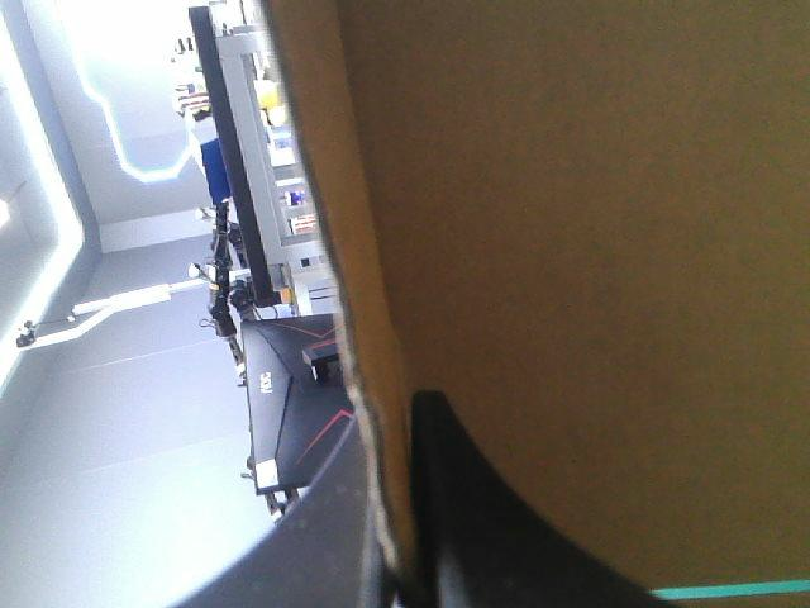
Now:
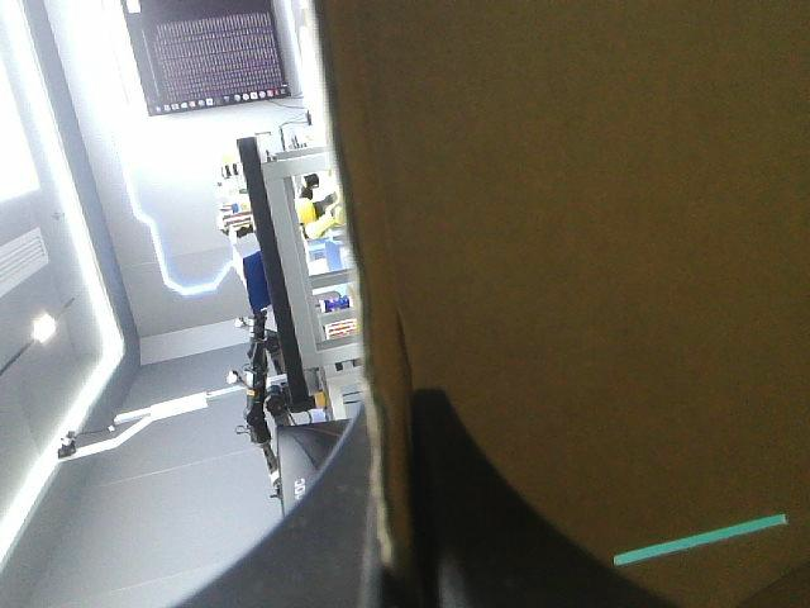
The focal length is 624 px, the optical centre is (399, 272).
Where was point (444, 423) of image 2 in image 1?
on the gripper
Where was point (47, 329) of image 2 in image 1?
[1, 214]
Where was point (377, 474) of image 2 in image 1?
on the gripper
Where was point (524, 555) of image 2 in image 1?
on the gripper
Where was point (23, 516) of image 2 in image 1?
out of view
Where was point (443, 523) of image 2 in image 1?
on the gripper
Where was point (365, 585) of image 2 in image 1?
on the gripper
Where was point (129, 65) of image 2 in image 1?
out of view
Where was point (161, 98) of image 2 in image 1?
out of view
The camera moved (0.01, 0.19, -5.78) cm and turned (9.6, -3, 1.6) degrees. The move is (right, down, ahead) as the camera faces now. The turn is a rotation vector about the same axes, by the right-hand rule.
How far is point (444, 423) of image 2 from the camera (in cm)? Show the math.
Match in image 1: it moves with the camera, so can't triangulate
Estimated depth ≈ 10.1 cm
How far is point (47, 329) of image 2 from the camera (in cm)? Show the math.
Match in image 1: (1, 214)
Lens distortion: small
With the camera's turn undone = (1, 214) rotated by (-9.6, 3, -1.6) degrees = (46, 329)
Shift in x = 46 - 47 = -1 px, too small to triangulate
Estimated depth ≈ 406.5 cm
